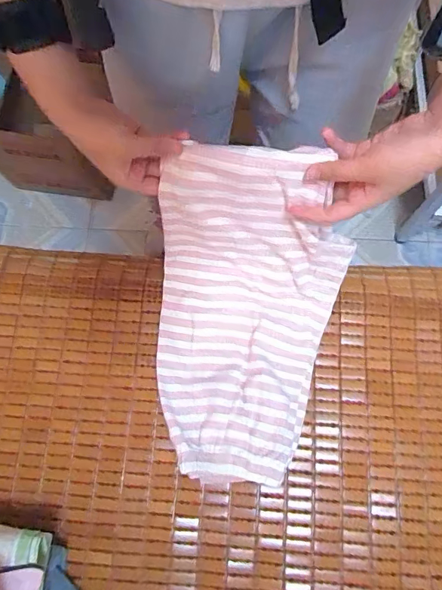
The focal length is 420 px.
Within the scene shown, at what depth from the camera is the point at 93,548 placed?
485 millimetres

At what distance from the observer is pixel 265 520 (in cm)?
49.3

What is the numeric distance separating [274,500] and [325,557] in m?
0.079

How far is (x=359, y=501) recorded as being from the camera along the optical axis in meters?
0.493

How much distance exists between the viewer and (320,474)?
498mm

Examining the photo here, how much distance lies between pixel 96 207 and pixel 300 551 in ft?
3.199

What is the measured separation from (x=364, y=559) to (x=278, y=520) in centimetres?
10.2

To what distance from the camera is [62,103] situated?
396mm

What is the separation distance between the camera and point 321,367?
534 millimetres

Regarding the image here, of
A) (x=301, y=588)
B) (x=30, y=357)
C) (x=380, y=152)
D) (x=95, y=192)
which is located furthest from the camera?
(x=95, y=192)

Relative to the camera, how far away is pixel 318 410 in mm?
524

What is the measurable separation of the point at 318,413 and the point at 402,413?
10.2 cm

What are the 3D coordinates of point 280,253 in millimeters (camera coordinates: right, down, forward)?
(69, -47, 488)

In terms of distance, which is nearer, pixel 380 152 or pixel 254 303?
pixel 380 152

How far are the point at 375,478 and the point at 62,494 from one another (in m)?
0.369

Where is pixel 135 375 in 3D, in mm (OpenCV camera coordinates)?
(-108, 101, 532)

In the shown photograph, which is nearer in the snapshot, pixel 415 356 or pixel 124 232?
pixel 415 356

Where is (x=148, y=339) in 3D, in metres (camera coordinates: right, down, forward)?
(-0.093, 0.057, 0.545)

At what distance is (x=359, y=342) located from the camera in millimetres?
541

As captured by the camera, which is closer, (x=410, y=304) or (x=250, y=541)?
(x=250, y=541)

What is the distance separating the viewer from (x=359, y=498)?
0.494 metres

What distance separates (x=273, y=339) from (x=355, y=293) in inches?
5.14

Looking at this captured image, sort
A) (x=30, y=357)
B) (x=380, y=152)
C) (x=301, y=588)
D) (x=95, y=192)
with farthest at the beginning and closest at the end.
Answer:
(x=95, y=192) > (x=30, y=357) > (x=301, y=588) > (x=380, y=152)
